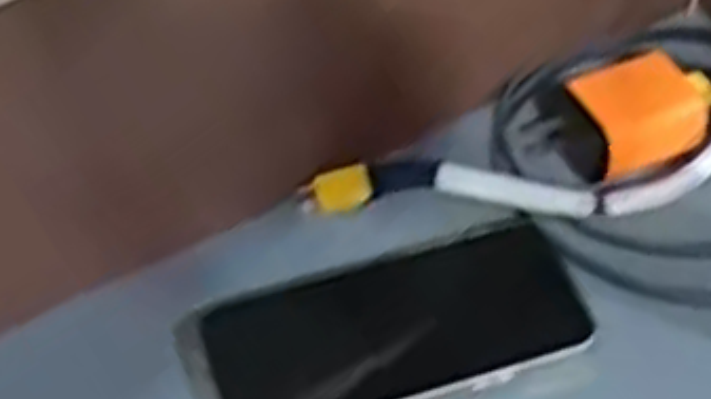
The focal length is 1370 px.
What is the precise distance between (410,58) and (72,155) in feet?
0.495

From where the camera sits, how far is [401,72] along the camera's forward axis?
58.9 cm

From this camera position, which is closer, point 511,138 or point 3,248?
point 3,248

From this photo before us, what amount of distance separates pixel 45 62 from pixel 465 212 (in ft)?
0.622

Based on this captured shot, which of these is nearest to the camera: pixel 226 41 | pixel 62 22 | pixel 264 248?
pixel 62 22

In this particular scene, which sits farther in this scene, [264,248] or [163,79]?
[264,248]

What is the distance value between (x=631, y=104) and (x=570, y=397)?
135mm

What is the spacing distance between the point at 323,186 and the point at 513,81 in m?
0.108

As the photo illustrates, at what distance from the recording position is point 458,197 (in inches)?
22.81

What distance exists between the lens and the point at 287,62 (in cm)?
55.0

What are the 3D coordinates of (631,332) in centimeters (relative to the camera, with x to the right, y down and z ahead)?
(10.6, 5.1, 52.4)

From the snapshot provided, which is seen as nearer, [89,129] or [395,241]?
[89,129]

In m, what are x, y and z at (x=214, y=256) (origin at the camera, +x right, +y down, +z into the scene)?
(-0.058, 0.023, 0.574)

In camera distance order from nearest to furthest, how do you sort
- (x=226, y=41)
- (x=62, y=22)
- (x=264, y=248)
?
(x=62, y=22)
(x=226, y=41)
(x=264, y=248)

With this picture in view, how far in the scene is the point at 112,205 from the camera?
1.806 ft

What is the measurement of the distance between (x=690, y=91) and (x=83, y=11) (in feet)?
0.881

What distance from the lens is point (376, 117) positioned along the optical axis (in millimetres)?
597

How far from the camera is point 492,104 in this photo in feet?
2.060

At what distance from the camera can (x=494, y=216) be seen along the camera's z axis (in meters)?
0.578

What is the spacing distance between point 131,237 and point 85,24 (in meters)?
0.116

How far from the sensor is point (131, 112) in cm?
52.3

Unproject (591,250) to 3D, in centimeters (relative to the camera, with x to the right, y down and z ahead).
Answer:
(9.6, 2.1, 55.2)

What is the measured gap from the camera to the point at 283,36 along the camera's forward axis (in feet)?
1.771
